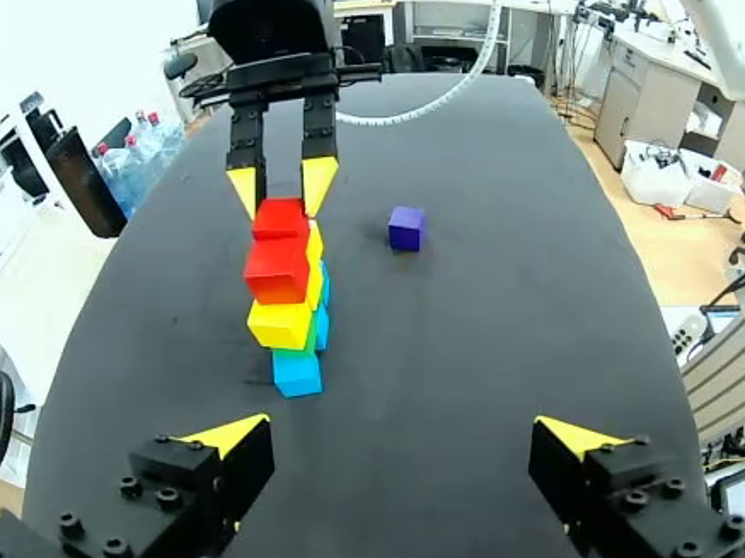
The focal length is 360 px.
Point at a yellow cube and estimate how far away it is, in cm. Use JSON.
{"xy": [278, 325], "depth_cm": 20.6}
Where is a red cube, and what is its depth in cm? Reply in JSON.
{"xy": [275, 273], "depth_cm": 19.2}
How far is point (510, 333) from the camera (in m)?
0.296
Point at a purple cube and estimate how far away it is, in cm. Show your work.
Location: (408, 222)
Opposite edges: (407, 207), (407, 249)
Apparent span = 249 - 207 = 42 px
Physical span ~ 4.2 cm
Depth = focal length * physical span / apparent span = 360 * 4.2 / 42 = 36.0 cm
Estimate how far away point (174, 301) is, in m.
0.333
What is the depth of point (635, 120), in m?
1.442
